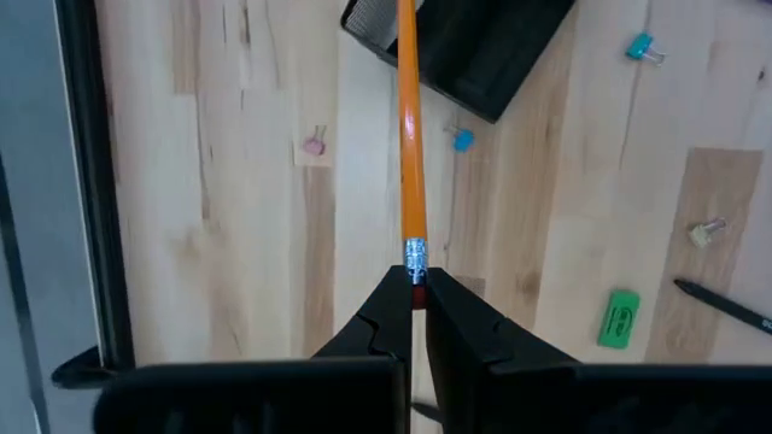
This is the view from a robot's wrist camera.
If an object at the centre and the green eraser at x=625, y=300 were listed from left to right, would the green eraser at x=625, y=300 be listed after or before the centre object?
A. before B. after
B.
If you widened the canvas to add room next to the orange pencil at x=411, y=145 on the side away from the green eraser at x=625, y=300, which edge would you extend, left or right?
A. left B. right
A.
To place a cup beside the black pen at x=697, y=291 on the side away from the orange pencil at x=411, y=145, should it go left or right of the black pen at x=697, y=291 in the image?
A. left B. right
B.
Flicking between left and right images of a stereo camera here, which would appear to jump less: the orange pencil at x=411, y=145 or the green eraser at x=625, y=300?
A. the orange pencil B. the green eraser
B.
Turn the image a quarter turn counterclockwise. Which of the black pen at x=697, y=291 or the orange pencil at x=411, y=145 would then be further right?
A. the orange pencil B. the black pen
B.
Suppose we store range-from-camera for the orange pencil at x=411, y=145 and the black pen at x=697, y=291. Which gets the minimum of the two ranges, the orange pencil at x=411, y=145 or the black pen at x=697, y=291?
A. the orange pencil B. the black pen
A.
